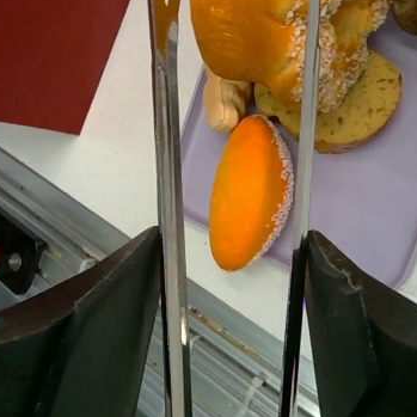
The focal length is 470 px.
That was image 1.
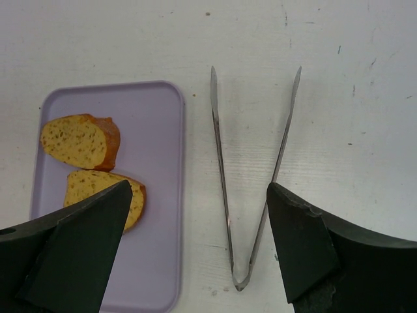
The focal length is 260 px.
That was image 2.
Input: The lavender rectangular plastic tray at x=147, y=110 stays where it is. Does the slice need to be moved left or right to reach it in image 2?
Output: Right
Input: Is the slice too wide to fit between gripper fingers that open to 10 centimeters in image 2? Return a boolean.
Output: False
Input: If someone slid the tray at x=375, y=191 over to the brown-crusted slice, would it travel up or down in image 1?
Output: Up
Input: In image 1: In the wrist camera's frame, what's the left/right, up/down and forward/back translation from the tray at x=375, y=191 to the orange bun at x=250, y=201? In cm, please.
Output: Left: 9.2 centimeters; down: 0.7 centimeters; back: 1.0 centimeters
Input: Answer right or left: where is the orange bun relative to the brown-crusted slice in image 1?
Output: Left
